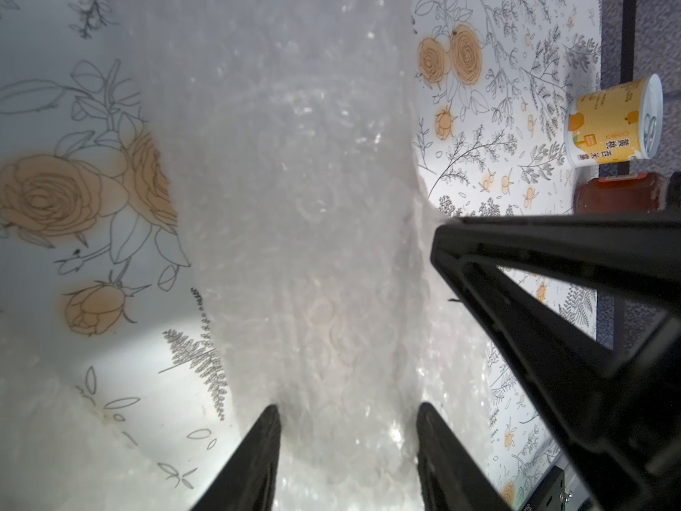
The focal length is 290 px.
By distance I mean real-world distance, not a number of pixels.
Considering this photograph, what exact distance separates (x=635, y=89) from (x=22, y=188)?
442 mm

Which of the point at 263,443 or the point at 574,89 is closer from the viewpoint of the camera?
the point at 263,443

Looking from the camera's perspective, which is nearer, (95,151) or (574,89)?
(95,151)

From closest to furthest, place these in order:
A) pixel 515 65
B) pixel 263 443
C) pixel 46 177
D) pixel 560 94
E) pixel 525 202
1. pixel 263 443
2. pixel 46 177
3. pixel 515 65
4. pixel 525 202
5. pixel 560 94

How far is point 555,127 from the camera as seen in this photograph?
11.76 inches

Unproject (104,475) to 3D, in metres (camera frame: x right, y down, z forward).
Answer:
(-0.094, 0.081, 0.114)

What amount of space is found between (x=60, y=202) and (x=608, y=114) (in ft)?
1.39

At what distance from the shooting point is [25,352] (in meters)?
0.10

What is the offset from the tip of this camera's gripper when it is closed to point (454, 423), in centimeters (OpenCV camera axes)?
(9.2, 7.8, 13.8)

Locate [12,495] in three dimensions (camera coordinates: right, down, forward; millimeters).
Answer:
(-114, 78, 101)

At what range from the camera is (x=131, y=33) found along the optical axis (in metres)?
0.11

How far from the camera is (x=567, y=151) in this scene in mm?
316

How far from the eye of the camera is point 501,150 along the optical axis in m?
0.25

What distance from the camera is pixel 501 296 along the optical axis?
89 millimetres

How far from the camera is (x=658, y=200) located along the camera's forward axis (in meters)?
0.28

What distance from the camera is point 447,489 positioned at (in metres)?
0.07

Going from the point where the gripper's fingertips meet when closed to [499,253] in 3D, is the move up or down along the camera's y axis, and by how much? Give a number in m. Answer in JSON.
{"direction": "up", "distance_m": 0.051}

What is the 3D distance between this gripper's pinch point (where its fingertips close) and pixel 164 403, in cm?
8.2

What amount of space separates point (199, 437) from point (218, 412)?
0.039 feet

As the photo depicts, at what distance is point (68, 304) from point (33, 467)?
5.5 cm

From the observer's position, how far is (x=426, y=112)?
0.640ft

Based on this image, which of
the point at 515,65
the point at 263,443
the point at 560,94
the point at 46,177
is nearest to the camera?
the point at 263,443

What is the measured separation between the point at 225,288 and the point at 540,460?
1.388ft

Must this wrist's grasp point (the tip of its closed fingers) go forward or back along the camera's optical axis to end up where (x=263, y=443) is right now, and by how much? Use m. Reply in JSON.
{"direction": "back", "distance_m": 0.019}

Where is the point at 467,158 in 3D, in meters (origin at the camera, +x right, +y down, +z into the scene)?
(0.100, -0.071, 0.224)

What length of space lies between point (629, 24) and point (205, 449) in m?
0.64

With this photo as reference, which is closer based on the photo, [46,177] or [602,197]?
[46,177]
